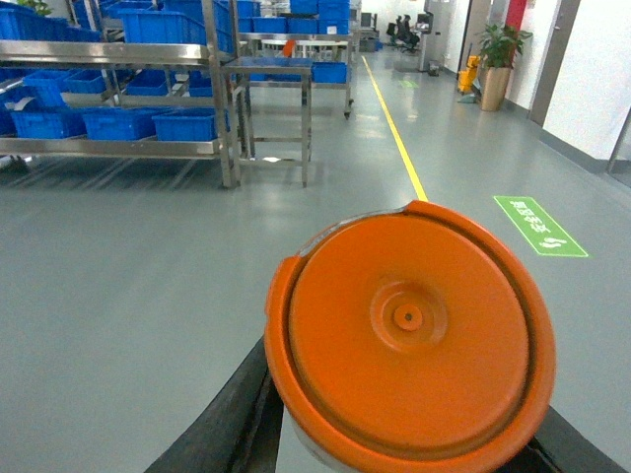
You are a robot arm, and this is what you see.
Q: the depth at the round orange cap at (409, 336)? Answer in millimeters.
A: roughly 68 mm
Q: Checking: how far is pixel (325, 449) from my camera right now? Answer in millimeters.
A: roughly 63 mm
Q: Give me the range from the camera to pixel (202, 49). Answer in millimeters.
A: roughly 2082 mm
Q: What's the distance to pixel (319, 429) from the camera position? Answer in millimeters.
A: roughly 63 mm
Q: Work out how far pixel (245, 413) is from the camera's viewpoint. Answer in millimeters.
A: roughly 66 mm
